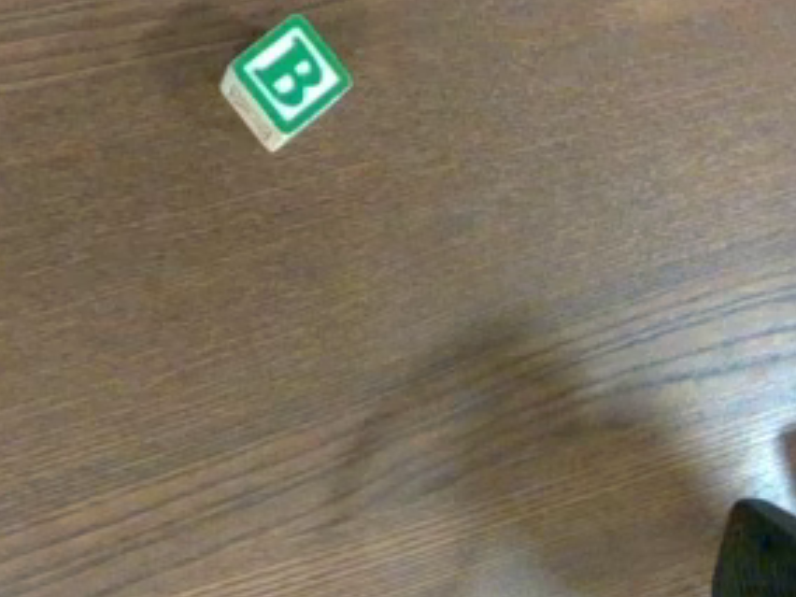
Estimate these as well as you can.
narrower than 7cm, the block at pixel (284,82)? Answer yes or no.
yes
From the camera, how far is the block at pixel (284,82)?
29.0cm
